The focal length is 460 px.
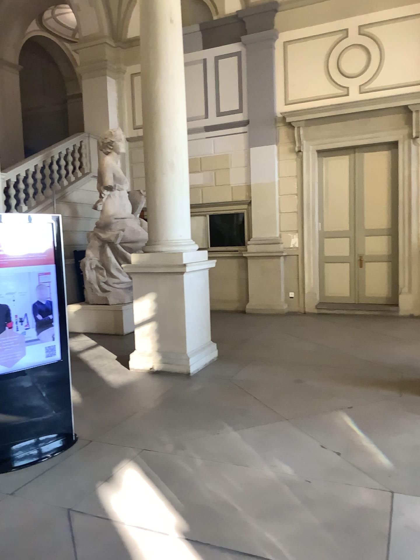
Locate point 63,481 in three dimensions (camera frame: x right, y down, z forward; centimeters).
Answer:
(-96, 137, 306)

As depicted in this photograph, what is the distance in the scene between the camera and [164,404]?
443 cm

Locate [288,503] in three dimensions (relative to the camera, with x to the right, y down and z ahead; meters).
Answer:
(0.47, 1.35, 2.72)

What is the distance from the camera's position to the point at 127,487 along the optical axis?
294 centimetres

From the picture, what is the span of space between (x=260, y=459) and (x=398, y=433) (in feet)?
3.85

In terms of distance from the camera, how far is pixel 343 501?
2.72 m

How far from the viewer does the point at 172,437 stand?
12.1 ft

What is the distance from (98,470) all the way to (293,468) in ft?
4.36

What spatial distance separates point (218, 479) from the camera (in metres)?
3.02

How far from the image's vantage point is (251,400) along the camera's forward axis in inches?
177

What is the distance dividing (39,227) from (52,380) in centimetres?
118

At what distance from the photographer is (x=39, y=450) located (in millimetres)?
3350

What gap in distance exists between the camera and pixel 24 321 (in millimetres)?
3535

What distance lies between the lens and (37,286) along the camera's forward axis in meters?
3.58

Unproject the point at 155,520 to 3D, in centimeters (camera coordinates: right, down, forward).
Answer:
(-30, 139, 261)
